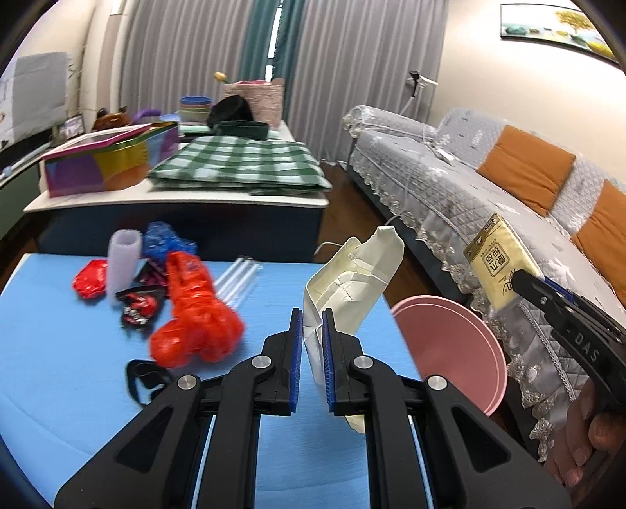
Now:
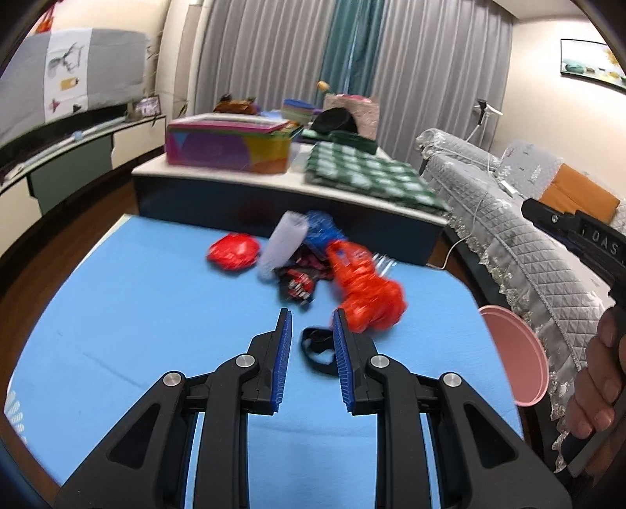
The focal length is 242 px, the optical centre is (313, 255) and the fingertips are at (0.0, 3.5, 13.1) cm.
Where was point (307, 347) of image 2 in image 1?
[138, 380]
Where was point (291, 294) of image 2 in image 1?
[129, 320]
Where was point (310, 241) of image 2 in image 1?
[150, 257]
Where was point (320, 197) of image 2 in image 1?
[160, 202]
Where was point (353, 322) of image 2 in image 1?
[161, 357]
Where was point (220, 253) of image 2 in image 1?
[79, 282]
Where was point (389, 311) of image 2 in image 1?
[208, 340]
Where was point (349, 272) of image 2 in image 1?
[179, 290]
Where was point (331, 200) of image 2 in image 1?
[172, 203]
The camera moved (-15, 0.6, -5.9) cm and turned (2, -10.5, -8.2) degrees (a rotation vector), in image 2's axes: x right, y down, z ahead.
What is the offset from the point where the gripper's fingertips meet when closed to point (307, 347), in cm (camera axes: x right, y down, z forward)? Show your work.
Match in image 1: (138, 380)
Lens distortion: too large to triangulate
Depth by eye ≈ 23.6 cm
Right of the camera ≈ -0.5 cm
Down from the camera ≈ 9.4 cm
Offset = (right, down, depth) − fingertips = (-0.5, 9.4, 23.6) − (0.0, 3.5, 13.1) = (-0.5, 5.9, 10.5) cm
Between the fingers? no
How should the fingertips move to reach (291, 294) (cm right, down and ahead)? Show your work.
Match in image 1: (129, 320)
Lens distortion: too large to triangulate
Depth by eye ≈ 29.7 cm
Right of the camera = (x − centre x) × depth ÷ focal length = (291 − 313) × 29.7 ÷ 242 = -2.7 cm
Down from the camera = (y − centre y) × depth ÷ focal length = (294 − 255) × 29.7 ÷ 242 = 4.8 cm
Offset = (right, down, depth) − fingertips = (-2.7, 4.8, 29.7) − (0.0, 3.5, 13.1) = (-2.7, 1.3, 16.6) cm
Between the fingers? no
